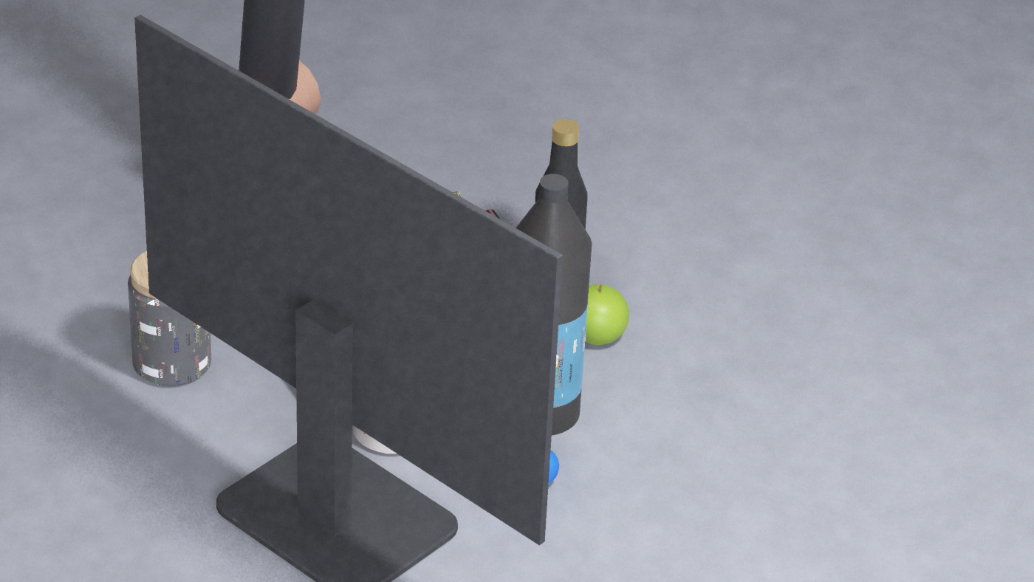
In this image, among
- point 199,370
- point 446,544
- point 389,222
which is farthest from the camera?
point 199,370

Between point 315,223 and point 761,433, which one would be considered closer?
point 315,223

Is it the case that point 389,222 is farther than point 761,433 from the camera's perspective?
No

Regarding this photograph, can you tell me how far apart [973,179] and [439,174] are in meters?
0.67

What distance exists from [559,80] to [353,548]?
0.94 m

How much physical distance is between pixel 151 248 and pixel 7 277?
36.4cm

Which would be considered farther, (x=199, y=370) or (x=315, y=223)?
(x=199, y=370)

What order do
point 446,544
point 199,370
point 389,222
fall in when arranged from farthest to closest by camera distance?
point 199,370
point 446,544
point 389,222

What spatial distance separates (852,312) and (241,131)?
0.86 m

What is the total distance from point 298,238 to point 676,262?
2.289 ft

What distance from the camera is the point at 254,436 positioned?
2982 mm

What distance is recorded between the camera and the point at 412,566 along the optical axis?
9.270 feet

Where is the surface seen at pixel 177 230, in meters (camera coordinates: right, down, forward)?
(-0.353, -0.063, 2.842)

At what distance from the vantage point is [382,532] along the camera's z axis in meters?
2.85

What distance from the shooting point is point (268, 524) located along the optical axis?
2.86 m

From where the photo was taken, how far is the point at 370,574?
2.80 metres

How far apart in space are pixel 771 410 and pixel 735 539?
22.1cm

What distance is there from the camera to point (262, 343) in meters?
2.83

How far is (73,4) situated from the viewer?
3670mm

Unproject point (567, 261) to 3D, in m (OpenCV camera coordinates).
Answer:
(0.053, -0.031, 2.863)

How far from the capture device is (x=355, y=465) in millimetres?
2936

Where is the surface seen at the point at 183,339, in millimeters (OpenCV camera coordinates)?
(-367, 53, 3002)

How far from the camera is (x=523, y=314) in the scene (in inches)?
98.57
